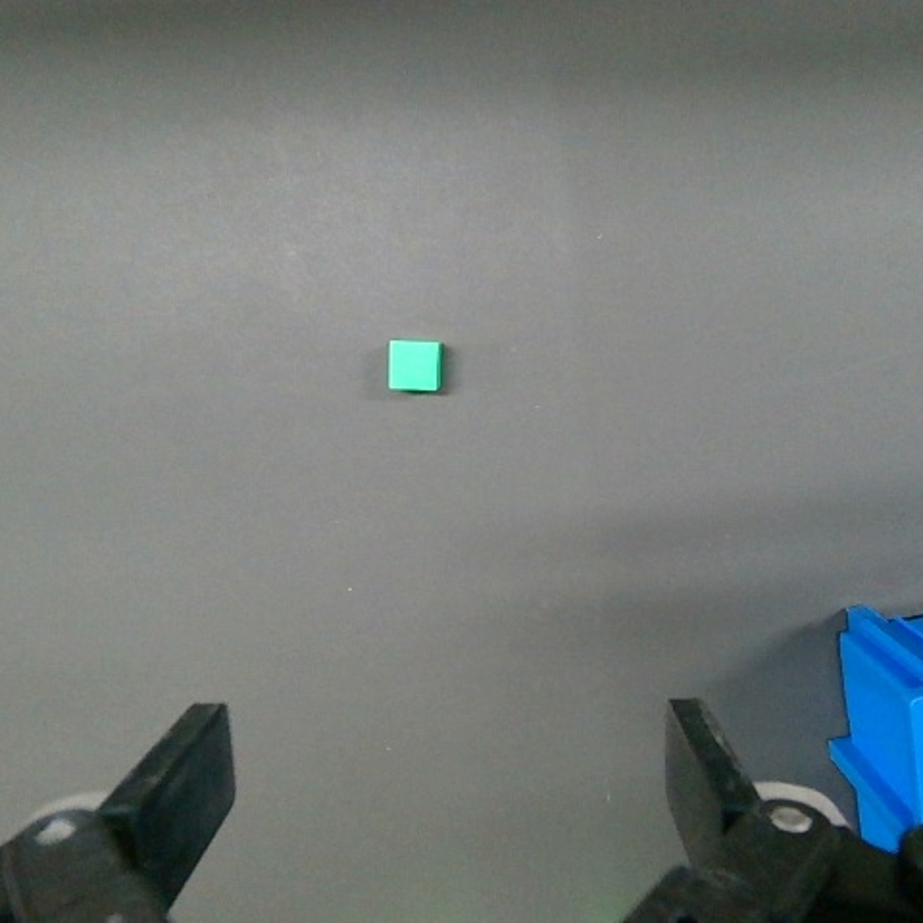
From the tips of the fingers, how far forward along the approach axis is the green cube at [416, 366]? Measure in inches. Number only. 16.2
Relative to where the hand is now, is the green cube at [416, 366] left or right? left
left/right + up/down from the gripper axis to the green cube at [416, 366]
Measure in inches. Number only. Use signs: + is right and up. -2.1, 4.1
